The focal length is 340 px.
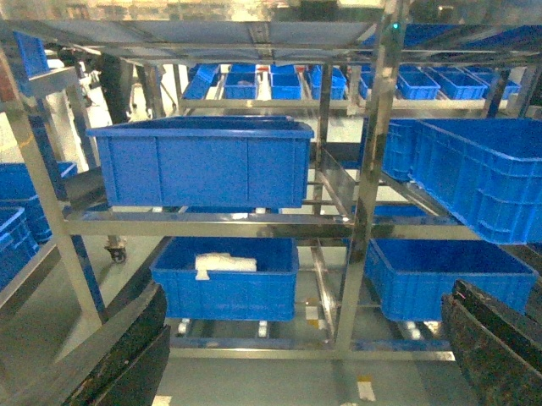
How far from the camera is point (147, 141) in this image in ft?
2.333

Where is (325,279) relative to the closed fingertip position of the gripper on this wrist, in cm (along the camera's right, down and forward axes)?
(16.8, 23.2, 118.0)

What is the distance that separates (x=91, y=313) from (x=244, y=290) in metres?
0.397

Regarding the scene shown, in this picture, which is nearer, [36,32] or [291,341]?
[36,32]

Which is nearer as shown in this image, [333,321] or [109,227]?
[109,227]

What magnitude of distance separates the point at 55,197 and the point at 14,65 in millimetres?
253

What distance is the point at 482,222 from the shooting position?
0.639m

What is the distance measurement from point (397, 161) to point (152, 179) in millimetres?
698

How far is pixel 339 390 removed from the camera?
3.658 feet

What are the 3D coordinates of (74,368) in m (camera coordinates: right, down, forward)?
(-0.040, 0.031, 0.067)

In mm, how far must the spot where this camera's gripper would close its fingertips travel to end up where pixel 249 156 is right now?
638

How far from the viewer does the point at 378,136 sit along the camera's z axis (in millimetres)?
625

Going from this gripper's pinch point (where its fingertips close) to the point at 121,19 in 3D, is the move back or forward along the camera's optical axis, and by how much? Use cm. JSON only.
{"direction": "forward", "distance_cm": 45.6}

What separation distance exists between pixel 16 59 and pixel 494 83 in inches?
55.92

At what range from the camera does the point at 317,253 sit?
1468 mm

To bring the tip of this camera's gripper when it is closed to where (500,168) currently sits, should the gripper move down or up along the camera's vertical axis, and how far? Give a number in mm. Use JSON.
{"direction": "up", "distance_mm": 97}

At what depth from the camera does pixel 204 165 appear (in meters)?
0.728

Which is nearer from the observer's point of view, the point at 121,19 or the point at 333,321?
the point at 121,19

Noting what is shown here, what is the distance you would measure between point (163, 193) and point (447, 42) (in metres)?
0.704

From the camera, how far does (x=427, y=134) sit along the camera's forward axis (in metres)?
0.867

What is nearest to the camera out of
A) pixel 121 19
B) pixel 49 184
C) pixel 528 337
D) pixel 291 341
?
pixel 528 337

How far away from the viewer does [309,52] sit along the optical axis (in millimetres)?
876

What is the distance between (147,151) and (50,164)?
0.191 meters

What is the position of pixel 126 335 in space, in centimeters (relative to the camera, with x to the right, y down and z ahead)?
(-3.5, 2.8, 7.8)

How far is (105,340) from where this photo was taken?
0.073m

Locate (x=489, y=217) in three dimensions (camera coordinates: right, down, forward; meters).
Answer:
(0.387, 0.011, 0.626)

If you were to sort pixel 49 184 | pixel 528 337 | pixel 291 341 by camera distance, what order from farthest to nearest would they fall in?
pixel 291 341, pixel 49 184, pixel 528 337
